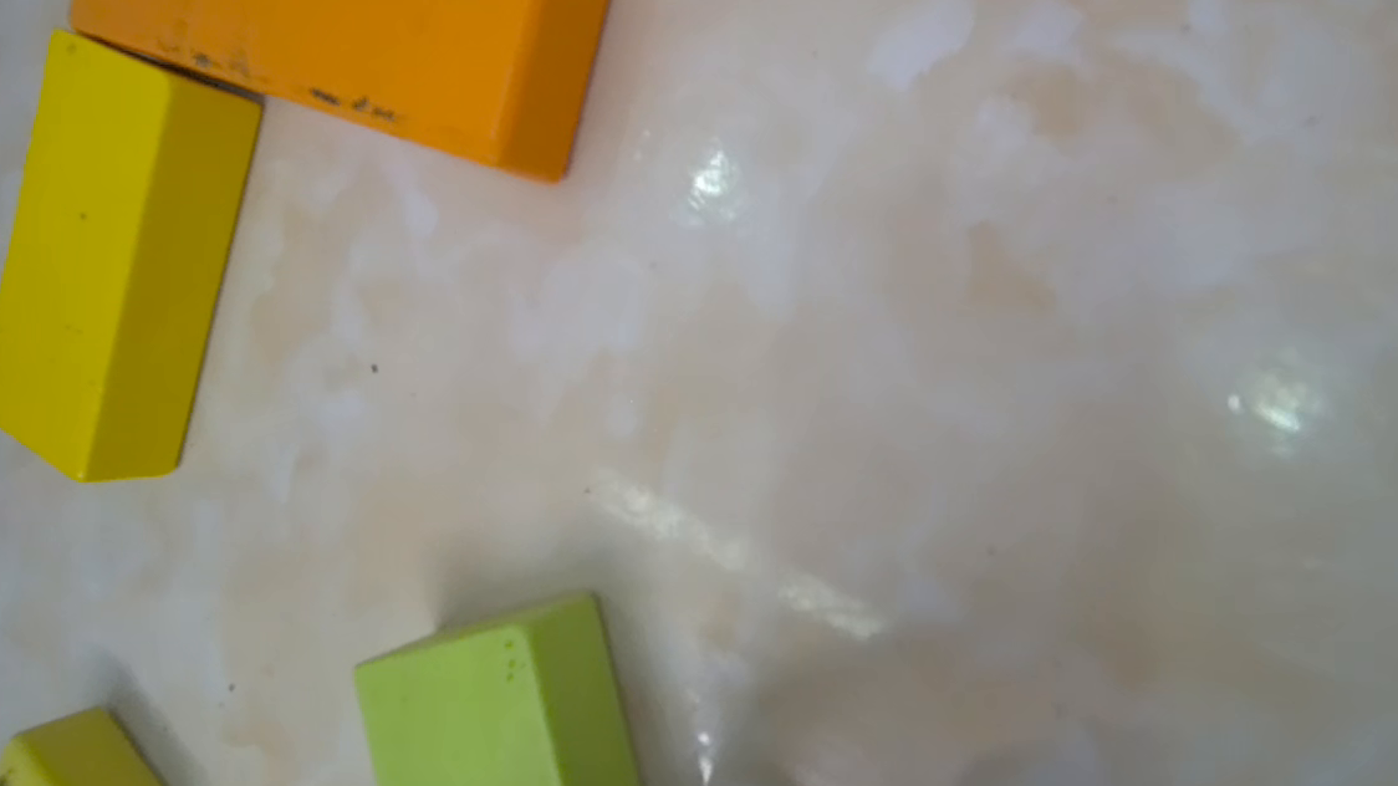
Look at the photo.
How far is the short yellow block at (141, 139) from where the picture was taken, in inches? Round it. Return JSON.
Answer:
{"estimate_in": 5}
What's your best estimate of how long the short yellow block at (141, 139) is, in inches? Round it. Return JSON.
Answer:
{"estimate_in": 2}
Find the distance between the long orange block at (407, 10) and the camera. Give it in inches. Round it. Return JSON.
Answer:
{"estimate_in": 4}
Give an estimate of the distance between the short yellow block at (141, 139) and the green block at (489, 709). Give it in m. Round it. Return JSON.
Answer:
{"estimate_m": 0.09}
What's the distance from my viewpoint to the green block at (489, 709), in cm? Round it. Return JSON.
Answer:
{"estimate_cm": 10}
